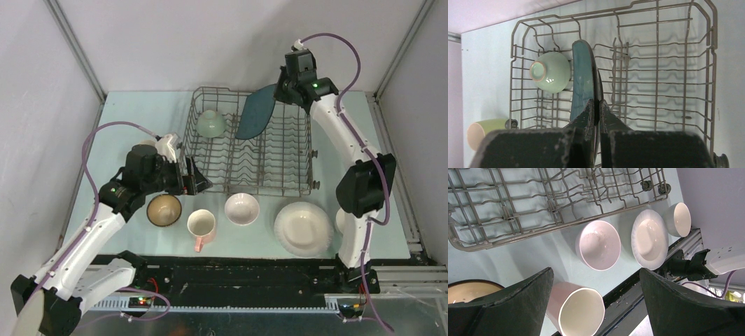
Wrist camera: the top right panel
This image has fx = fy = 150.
how wide would u say the green bowl at (551,71) is
(Unit: cm)
about 10.9 cm
Camera distance of the green bowl at (551,71)? (Unit: cm)
about 38.1 cm
what depth is the pale yellow-green mug at (483,131) at
(Unit: cm)
about 41.4 cm
